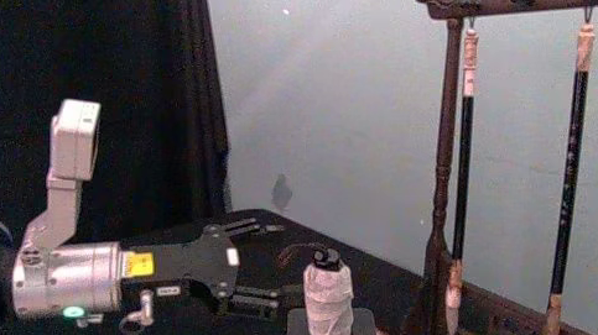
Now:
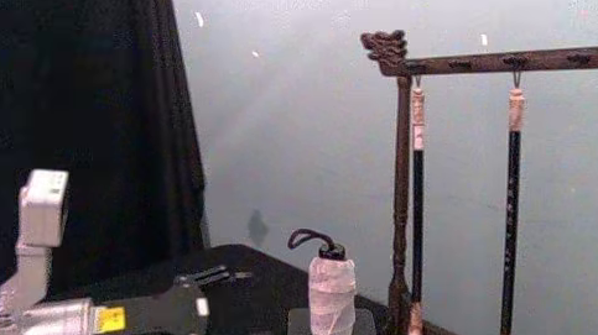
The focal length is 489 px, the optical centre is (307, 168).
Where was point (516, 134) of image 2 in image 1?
[584, 74]
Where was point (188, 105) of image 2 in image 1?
[215, 66]
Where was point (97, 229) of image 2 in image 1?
[121, 188]
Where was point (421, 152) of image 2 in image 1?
[471, 99]
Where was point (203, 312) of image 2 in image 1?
[233, 262]
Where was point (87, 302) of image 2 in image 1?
[115, 245]
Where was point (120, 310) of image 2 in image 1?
[149, 256]
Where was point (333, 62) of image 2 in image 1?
[370, 18]
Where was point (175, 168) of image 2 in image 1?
[200, 130]
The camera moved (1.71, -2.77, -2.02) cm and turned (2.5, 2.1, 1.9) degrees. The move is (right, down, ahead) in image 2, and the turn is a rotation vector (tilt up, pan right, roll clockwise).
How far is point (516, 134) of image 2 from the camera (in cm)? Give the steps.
Match in image 1: (584, 74)
Lens distortion: small
Corrected for the turn = (584, 74) rotated by (-2.5, -2.1, -1.9) degrees = (556, 89)
Shift in y = 89 - 134 = -45 px
Pixels from centre = 89 - 168 = -79 px
Depth = (focal length * move down - pixels from centre * move ahead) / shift = (489 * (-2.77) - (-79) * (-2.02)) / (-45) = (-1354.53 - 159.58) / (-45) = -1514.11 / (-45) = 33.6 cm
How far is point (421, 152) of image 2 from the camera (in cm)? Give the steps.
Match in image 1: (471, 99)
Lens distortion: small
Corrected for the turn = (471, 99) rotated by (-2.5, -2.1, -1.9) degrees = (449, 116)
Shift in y = 116 - 152 = -36 px
Pixels from centre = 116 - 168 = -52 px
Depth = (focal length * move down - pixels from centre * move ahead) / shift = (489 * (-2.77) - (-52) * (-2.02)) / (-36) = (-1354.53 - 105.04) / (-36) = -1459.57 / (-36) = 40.5 cm
